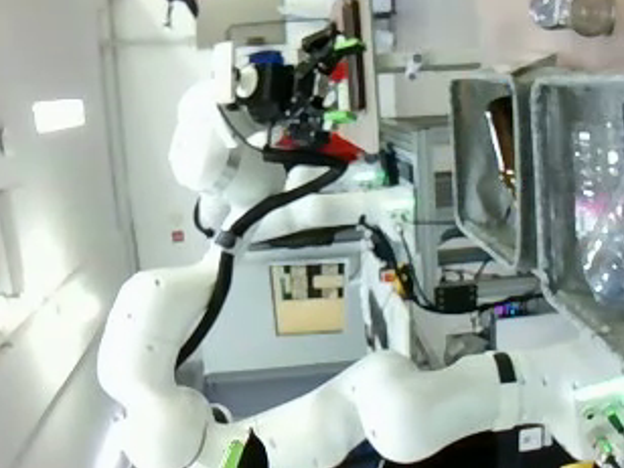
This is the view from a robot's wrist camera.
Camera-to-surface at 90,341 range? It's 473.7 cm away.
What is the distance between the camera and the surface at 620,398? 94.6 cm.
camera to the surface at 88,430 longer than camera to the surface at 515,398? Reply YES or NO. YES
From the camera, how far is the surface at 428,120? Its depth is about 291.8 cm.
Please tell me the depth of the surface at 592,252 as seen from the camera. Approximately 68.4 cm.
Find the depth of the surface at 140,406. The surface at 140,406 sits about 92.6 cm away.
